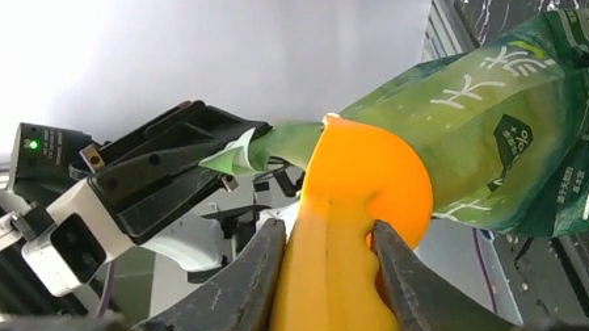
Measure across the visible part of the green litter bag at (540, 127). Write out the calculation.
True size ≈ 13.1 cm
Edge pixels: (510, 31), (574, 231)
Size in the image = √((574 − 510)² + (231 − 31)²) = 210 px
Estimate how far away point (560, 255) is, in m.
0.49
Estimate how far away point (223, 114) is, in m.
0.38
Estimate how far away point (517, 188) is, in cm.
29.2
